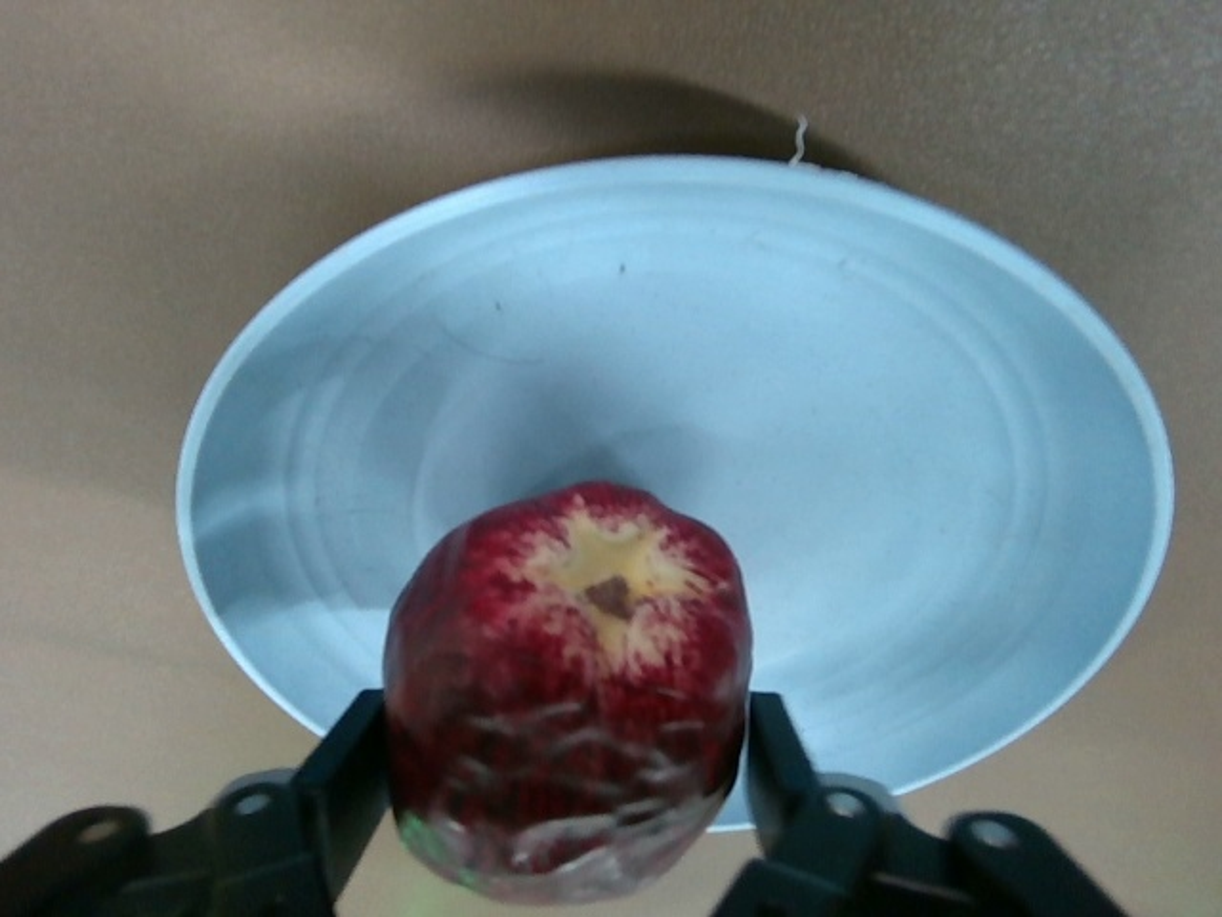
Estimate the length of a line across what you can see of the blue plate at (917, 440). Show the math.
Real span ≈ 17.6 cm
Edge pixels: (195, 410), (1173, 512)
Span in the image = √((1173 − 195)² + (512 − 410)²) = 983 px
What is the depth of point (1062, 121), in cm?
11.8
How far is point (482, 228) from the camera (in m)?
0.11
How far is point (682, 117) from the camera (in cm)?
11.7
